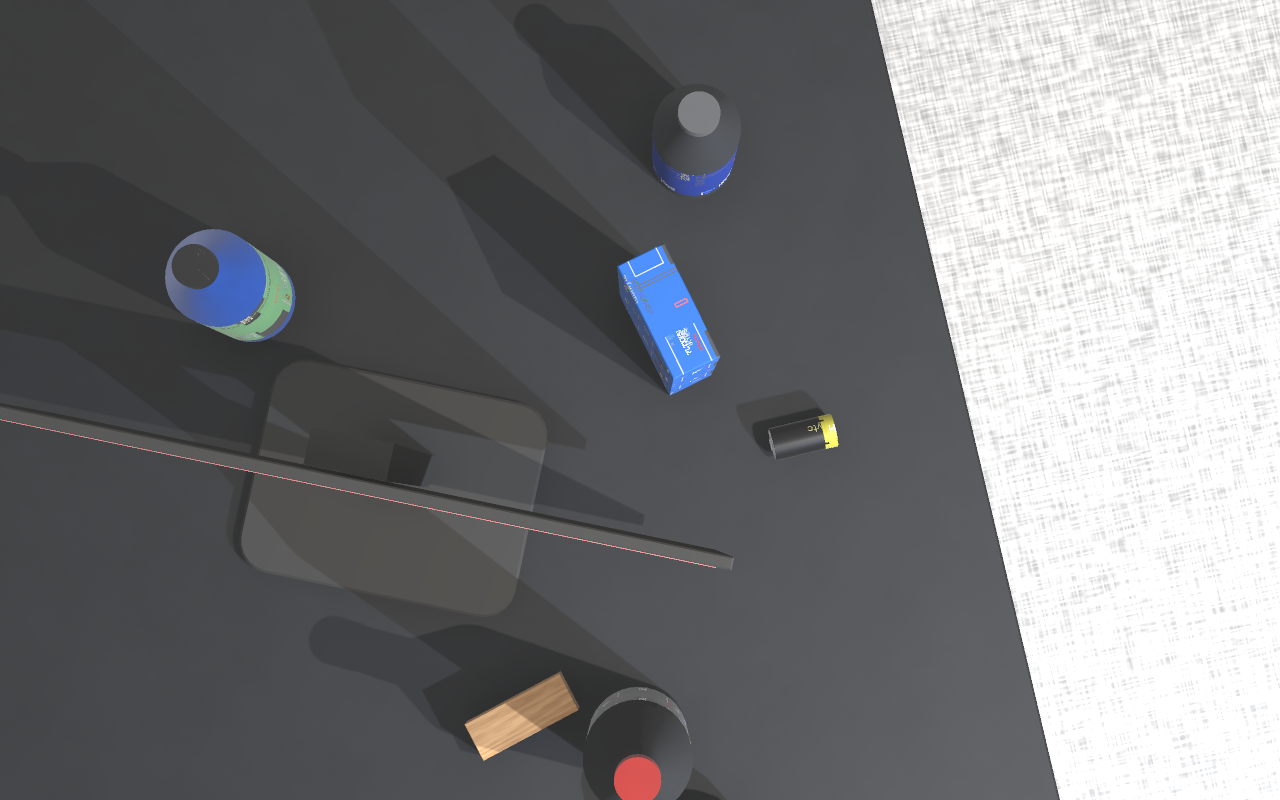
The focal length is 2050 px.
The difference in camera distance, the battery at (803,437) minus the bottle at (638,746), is 0.23 m.
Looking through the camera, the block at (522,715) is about 1.57 m away.
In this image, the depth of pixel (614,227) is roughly 1.62 m.
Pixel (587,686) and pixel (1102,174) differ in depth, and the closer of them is pixel (587,686).
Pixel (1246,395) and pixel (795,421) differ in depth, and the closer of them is pixel (795,421).
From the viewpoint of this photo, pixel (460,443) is 1.60 m away.
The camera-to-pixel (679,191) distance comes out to 1.60 m.
